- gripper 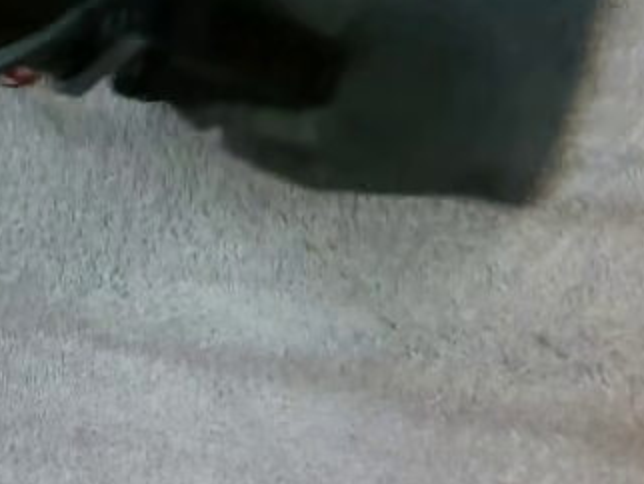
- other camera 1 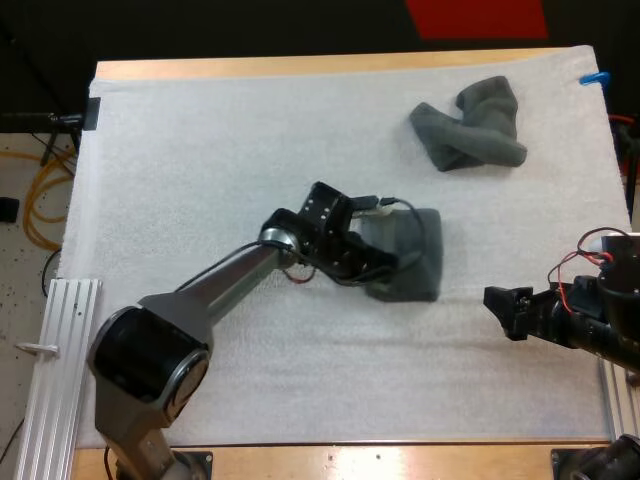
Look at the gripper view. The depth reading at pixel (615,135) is 40 centimeters.
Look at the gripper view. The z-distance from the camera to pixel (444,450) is 40 centimeters.
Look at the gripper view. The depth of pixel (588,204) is 40 centimeters.
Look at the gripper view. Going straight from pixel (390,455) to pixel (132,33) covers 17 centimeters.
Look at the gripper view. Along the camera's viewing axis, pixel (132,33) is 34 centimeters out.
